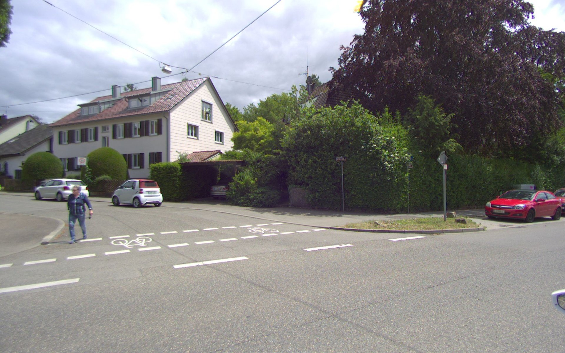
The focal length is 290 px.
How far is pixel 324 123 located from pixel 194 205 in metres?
8.63

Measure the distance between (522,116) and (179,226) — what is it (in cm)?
2377

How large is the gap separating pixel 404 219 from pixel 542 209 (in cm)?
800

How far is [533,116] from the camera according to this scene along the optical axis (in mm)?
23438

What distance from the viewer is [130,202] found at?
666 inches

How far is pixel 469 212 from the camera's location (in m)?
14.4

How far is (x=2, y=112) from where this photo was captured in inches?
1890

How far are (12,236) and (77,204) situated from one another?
1799mm

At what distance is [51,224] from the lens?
9151 mm

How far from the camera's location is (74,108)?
34.0 meters

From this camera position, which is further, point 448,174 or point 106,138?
point 106,138

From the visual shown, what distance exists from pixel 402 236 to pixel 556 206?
11515 millimetres

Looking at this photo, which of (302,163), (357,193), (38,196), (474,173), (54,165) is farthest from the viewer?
(54,165)

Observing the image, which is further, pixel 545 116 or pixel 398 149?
pixel 545 116

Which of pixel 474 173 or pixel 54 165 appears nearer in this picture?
pixel 474 173

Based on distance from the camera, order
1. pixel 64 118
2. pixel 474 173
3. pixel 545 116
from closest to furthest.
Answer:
1. pixel 474 173
2. pixel 545 116
3. pixel 64 118

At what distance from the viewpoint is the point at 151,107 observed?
25.8m

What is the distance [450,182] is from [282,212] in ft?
34.6

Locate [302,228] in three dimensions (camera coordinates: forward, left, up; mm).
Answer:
(10075, -607, -1651)

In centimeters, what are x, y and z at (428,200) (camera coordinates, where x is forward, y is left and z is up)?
(1632, -812, -120)

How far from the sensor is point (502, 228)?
10.1 meters

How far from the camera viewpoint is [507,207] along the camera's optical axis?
12739 millimetres

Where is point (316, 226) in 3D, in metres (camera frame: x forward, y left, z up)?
(10.42, -1.16, -1.65)
